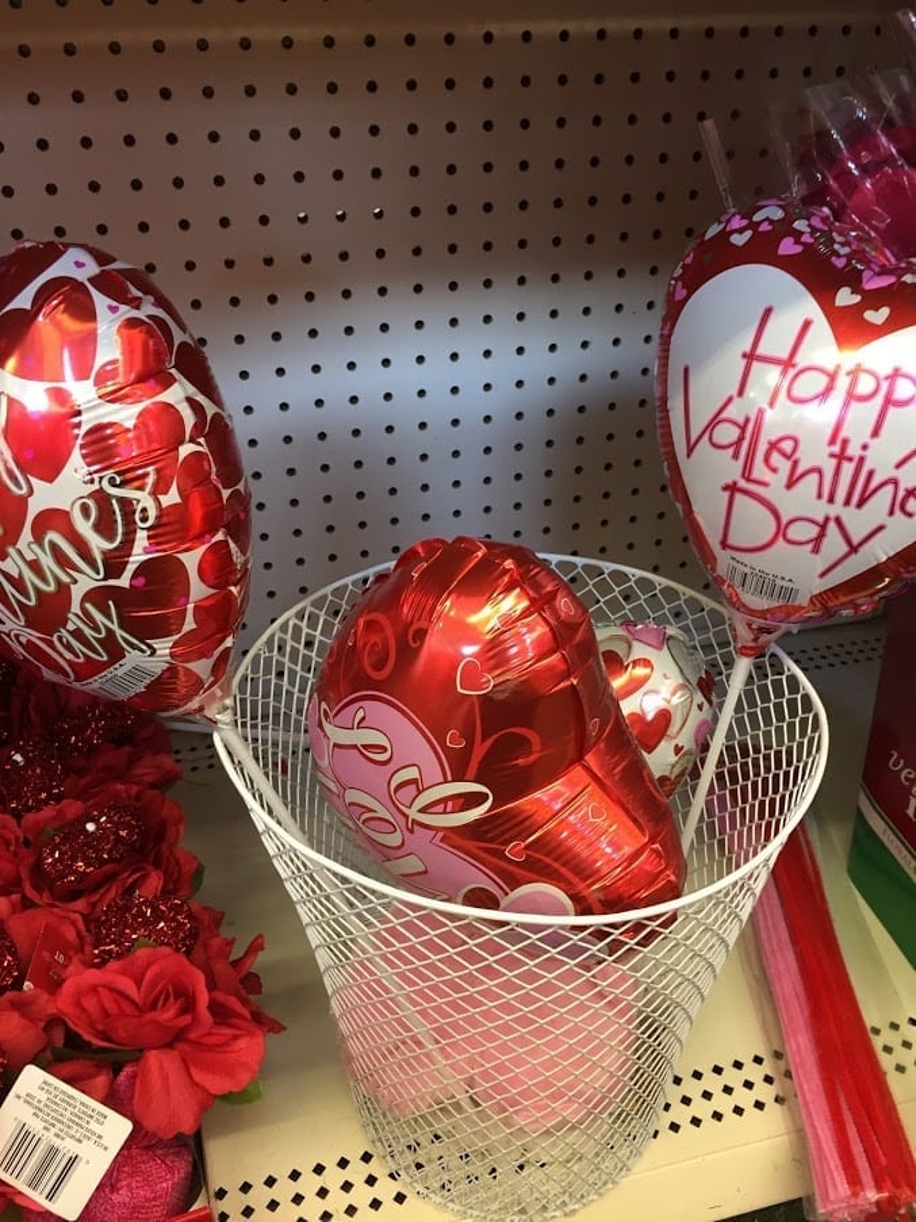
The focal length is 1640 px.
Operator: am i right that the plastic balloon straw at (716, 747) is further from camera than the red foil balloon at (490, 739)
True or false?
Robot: true
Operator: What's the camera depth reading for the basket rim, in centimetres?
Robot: The depth is 67.4 cm.
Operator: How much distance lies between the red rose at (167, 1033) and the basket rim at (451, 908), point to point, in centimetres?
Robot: About 16.3 cm.
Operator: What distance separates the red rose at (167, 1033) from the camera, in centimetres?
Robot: Approximately 74.5 cm.
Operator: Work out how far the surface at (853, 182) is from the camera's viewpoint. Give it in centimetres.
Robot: Approximately 75.0 cm.
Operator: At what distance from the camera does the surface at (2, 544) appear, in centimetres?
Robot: About 68.1 cm from the camera.
